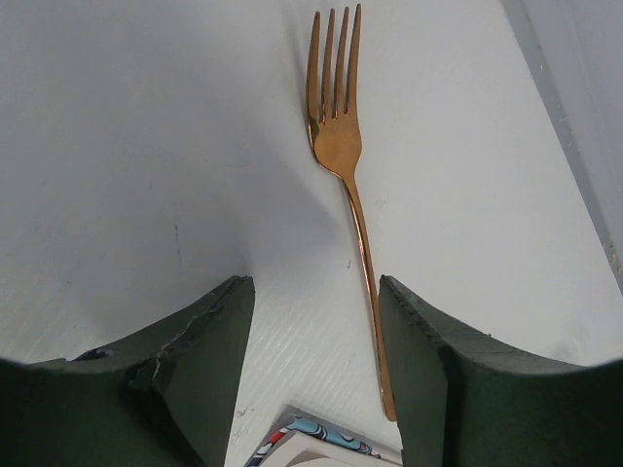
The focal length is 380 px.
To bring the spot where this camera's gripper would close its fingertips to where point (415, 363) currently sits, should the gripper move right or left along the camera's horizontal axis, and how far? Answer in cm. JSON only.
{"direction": "right", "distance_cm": 2.5}

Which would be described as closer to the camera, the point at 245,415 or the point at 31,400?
the point at 31,400

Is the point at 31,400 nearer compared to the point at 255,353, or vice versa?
the point at 31,400

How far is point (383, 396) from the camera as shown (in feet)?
0.71

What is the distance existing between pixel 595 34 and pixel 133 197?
9.65 inches

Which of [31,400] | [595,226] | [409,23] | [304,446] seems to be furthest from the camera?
[595,226]

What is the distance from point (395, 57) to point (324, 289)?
10.5 centimetres

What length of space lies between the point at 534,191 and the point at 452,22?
0.406 feet

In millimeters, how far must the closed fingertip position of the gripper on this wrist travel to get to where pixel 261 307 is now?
27

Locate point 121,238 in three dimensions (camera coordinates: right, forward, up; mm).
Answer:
(-63, 126, 0)

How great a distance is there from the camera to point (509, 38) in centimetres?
19.2

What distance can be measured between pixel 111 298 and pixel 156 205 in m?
0.04

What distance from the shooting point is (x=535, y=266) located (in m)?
0.26

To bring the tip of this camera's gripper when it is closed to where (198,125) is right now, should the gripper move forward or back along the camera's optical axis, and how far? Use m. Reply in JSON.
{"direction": "back", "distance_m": 0.021}

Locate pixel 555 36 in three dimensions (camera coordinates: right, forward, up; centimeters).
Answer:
(13.9, 21.5, 11.5)

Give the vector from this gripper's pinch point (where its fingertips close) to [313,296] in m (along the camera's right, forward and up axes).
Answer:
(0.001, 0.023, -0.009)

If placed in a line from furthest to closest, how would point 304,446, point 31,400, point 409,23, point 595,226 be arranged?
point 595,226
point 304,446
point 409,23
point 31,400

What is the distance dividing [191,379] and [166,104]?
0.09 m

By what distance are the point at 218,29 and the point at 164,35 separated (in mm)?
17

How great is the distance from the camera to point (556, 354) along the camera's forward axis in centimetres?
32.0

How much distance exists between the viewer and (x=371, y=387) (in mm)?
210

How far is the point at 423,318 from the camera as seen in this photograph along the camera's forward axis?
0.10m

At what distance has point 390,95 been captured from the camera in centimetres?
16.5

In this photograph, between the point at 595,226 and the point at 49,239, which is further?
the point at 595,226

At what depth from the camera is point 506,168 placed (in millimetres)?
219

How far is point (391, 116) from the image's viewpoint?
0.17m

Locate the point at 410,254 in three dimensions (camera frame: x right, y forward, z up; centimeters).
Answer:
(5.1, 19.7, -0.9)
